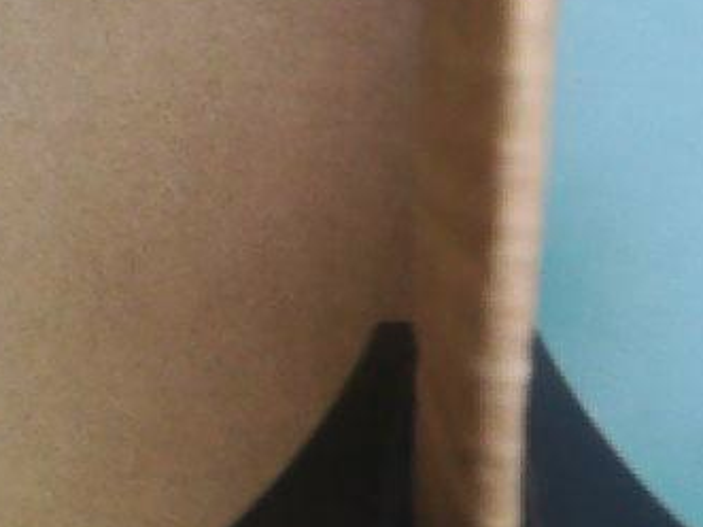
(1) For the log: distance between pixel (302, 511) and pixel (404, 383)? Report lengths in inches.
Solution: 1
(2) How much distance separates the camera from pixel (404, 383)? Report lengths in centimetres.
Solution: 10
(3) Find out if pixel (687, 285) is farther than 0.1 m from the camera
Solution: Yes.
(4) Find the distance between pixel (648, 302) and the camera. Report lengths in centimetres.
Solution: 23
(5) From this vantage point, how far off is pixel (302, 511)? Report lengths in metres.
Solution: 0.08
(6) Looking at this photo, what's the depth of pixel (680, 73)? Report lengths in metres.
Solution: 0.22
